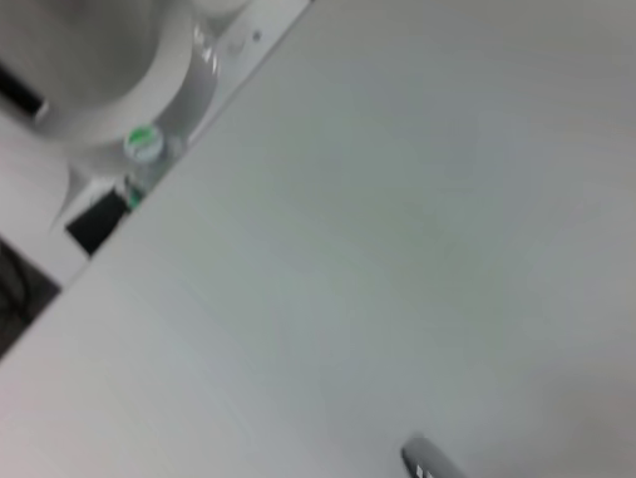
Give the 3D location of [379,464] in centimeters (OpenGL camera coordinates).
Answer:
(1.9, -6.9, -23.0)

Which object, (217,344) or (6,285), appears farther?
(6,285)

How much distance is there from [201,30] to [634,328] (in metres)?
0.53

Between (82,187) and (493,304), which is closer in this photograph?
(493,304)

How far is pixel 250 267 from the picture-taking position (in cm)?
24.3

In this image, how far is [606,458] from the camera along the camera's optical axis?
22.6 cm

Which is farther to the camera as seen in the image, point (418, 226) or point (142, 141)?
point (142, 141)

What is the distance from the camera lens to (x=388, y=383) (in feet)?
0.77

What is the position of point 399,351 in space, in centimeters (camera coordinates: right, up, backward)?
(2.5, -3.5, -23.5)

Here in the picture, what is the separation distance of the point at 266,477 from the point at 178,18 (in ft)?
1.68

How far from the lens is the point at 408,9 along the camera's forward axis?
255 millimetres

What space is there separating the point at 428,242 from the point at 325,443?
0.231 ft

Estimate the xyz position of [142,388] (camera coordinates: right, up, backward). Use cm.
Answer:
(-5.4, -4.6, -23.8)

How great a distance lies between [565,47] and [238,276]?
13.0 centimetres

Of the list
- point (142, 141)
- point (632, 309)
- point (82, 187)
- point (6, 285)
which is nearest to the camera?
point (632, 309)

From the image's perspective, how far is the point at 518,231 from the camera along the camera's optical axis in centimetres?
24.0

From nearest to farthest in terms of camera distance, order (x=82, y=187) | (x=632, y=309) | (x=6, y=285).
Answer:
(x=632, y=309) → (x=82, y=187) → (x=6, y=285)

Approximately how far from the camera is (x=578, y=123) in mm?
245

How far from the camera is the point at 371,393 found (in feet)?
0.77

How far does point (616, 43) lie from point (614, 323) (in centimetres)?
9.2

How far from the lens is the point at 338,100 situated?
0.25m

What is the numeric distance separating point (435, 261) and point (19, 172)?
0.64 metres

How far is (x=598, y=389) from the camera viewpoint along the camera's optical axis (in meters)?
0.23
